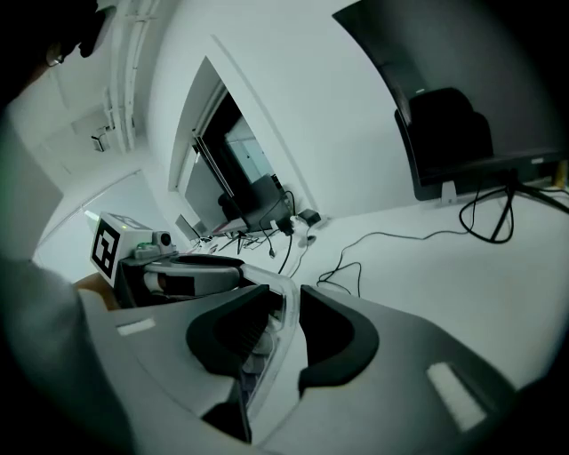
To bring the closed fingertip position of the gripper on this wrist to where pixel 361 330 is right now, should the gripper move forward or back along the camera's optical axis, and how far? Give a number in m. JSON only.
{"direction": "back", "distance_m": 0.060}

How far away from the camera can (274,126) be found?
0.47 meters

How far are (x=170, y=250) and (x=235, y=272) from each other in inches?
4.25

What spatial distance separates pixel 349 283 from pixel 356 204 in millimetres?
338

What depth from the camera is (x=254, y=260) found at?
508 mm

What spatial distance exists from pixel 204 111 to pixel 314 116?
961 millimetres

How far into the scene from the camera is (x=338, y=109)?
1.110 feet

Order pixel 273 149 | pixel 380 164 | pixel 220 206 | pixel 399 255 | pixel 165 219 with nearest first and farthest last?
1. pixel 399 255
2. pixel 380 164
3. pixel 273 149
4. pixel 220 206
5. pixel 165 219

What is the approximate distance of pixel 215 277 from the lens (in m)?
0.12

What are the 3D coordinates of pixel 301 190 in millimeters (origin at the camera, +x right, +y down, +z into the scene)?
(72, -139, 558)

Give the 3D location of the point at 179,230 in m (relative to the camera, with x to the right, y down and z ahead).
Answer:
(-1.765, 0.121, 1.904)

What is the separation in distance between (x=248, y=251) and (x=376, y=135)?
680 millimetres

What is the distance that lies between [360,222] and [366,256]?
14.6 cm

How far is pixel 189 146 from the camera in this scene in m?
1.08

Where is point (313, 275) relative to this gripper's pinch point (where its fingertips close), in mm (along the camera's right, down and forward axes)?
(74, 70, 193)

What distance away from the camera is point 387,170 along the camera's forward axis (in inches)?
14.14

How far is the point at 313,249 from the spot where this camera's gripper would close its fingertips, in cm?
29.7

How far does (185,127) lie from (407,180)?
1487 millimetres

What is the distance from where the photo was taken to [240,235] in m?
0.81

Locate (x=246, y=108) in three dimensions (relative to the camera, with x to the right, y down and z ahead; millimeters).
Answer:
(-162, -488, 458)

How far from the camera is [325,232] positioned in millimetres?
432

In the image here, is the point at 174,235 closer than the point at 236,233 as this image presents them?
No

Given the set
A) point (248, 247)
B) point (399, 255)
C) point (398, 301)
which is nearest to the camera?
point (398, 301)

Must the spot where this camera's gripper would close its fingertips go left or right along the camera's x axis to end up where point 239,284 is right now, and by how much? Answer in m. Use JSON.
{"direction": "left", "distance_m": 0.042}

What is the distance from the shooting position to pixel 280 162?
53.2 cm

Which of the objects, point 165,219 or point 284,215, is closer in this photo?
point 284,215
